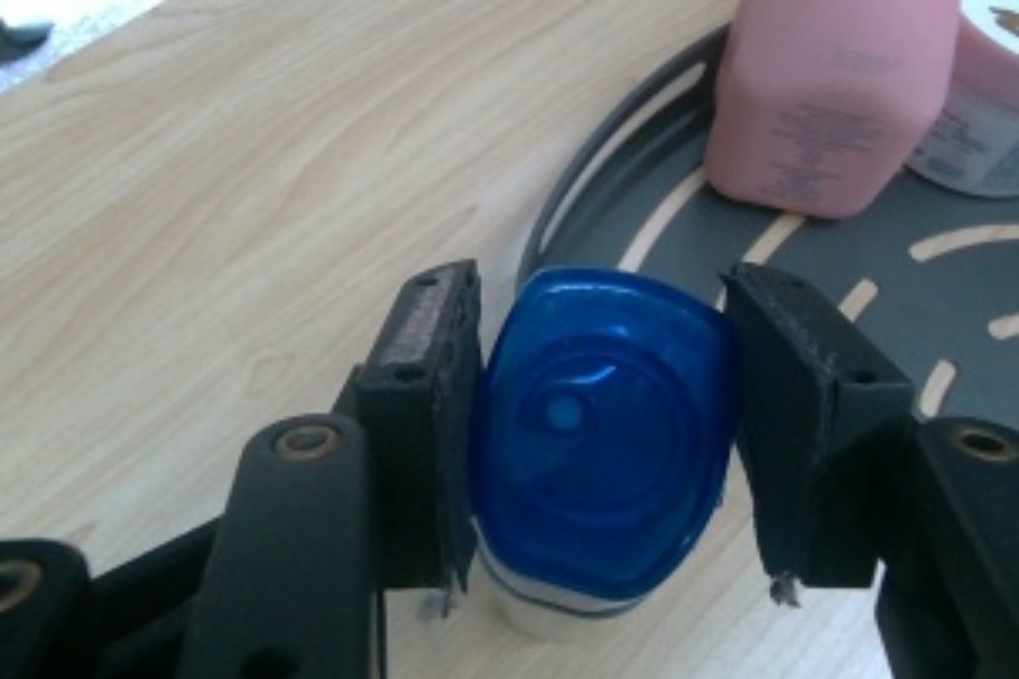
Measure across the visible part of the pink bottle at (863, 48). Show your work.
True span ≈ 7.0 cm
Edges: (733, 19), (950, 68)
Span in the image = √((950 − 733)² + (68 − 19)²) = 222 px
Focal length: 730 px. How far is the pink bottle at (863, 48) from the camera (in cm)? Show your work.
Depth = focal length × true span / span in the image = 730 × 7.0 / 222 = 23.0 cm
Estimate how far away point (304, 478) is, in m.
0.066
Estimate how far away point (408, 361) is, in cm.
8.2
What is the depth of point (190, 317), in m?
0.276
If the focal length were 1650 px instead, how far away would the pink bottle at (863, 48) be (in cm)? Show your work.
Depth = focal length × true span / span in the image = 1650 × 7.0 / 222 = 52.0 cm
